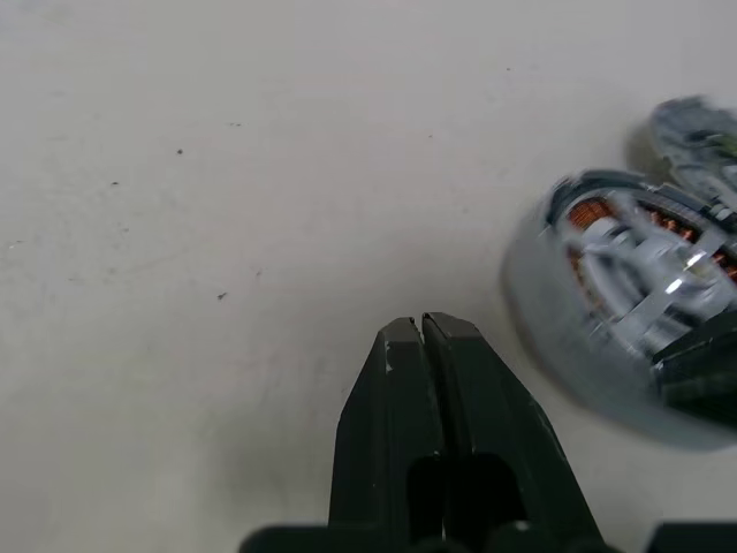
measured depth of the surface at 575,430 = 13 centimeters
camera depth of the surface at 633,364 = 12 centimeters
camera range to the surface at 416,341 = 8 centimeters
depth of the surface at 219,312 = 13 centimeters
